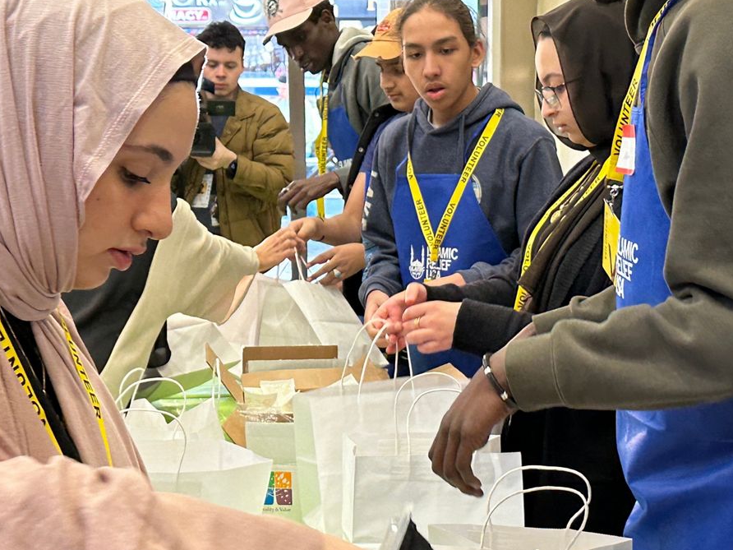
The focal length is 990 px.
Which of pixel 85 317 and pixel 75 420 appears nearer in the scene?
pixel 75 420

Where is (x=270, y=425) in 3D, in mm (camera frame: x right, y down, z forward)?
(-191, 300, 1968)

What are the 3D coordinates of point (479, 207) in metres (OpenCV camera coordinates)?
(0.30, -0.18, 2.61)

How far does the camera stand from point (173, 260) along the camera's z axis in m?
2.53

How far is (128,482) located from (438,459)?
73 cm

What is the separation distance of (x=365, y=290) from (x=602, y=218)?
41.3 inches

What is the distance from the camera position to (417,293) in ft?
6.76

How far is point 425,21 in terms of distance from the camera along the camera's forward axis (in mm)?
2722

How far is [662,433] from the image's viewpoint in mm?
1218

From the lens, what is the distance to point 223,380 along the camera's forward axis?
2232 mm

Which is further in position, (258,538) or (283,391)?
(283,391)

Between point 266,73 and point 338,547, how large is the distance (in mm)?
6055

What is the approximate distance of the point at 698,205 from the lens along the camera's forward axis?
1013 millimetres

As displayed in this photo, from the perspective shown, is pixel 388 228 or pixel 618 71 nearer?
pixel 618 71

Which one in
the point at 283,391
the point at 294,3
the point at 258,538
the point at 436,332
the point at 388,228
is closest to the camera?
the point at 258,538

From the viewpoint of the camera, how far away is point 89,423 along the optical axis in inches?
42.3

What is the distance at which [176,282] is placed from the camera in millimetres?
2525

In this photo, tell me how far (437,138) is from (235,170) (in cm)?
207

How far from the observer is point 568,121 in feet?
6.70

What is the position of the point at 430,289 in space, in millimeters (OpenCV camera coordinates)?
(142, 33, 2211)

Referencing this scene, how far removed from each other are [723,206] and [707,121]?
0.29 ft

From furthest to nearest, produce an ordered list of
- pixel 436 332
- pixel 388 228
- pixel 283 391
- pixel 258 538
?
pixel 388 228 > pixel 283 391 > pixel 436 332 > pixel 258 538

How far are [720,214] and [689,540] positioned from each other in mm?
449
